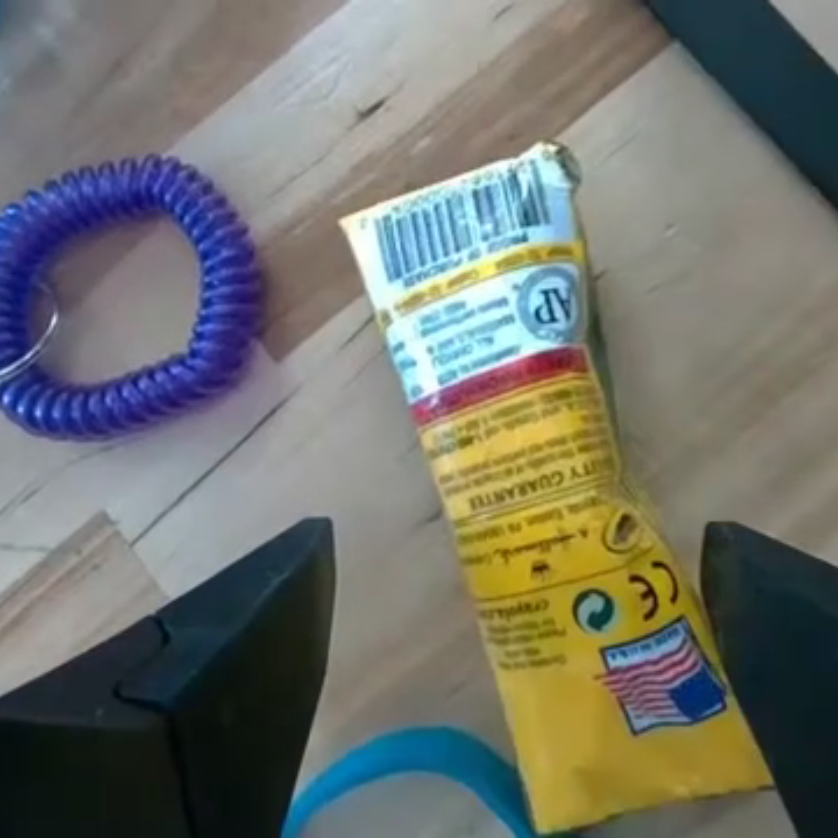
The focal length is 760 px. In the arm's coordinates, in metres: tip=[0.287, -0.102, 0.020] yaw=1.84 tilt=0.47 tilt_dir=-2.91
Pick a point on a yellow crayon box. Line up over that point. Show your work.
Yellow crayon box: at (527, 476)
Where the gripper would land: (514, 556)
Gap right in the image ≈ 0.001 m
Gap up in the image ≈ 0.011 m
Image right, in the arm's axes = (cos(yaw), sin(yaw)) = (cos(1.84), sin(1.84)) = (-0.266, 0.964)
Image up, in the arm's axes = (-sin(yaw), cos(yaw)) = (-0.964, -0.266)
Move = gap right * image right + gap up * image up = 0.001 * (-0.266, 0.964) + 0.011 * (-0.964, -0.266) = (-0.011, -0.002) m
Target = tip + move = (0.287, -0.102) + (-0.011, -0.002) = (0.276, -0.104) m
Distance to move = sqrt((-0.011)^2 + (-0.002)^2) = 0.011 m
Lined up already (within 0.02 m)? 0.011 < 0.02, so yes
